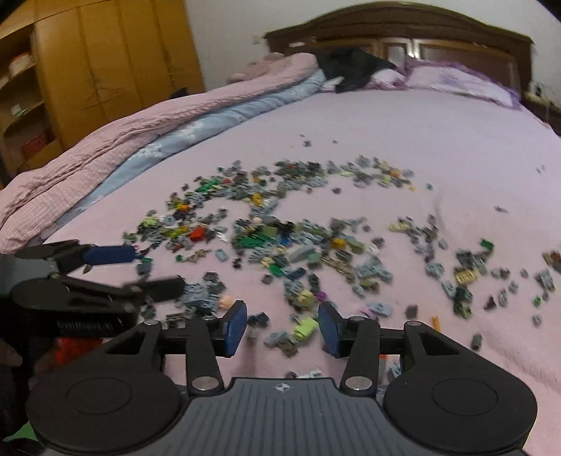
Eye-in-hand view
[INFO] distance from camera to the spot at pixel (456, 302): 6 inches
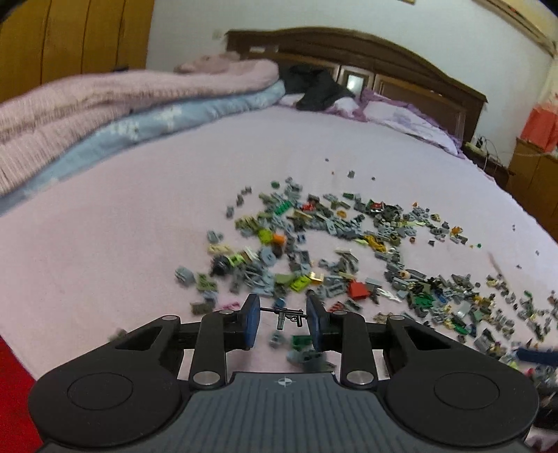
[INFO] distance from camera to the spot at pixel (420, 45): 55 inches
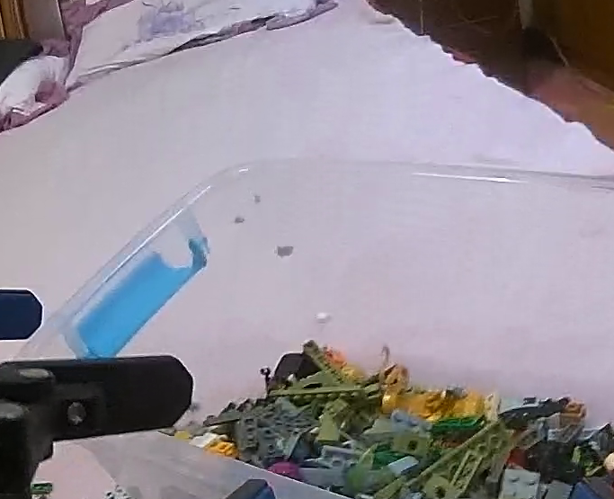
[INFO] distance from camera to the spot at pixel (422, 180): 12 inches
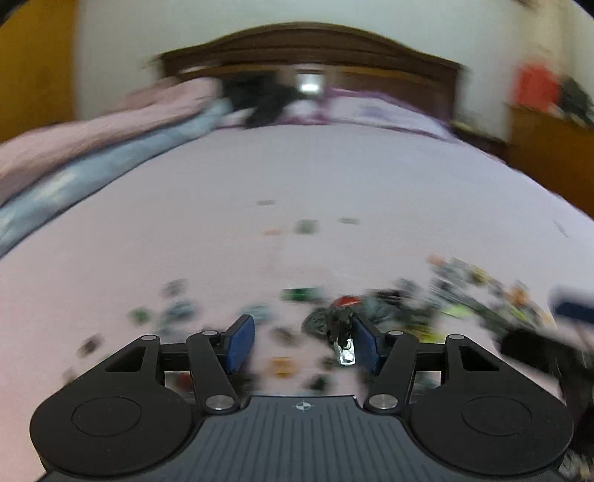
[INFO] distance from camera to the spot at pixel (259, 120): 45 inches
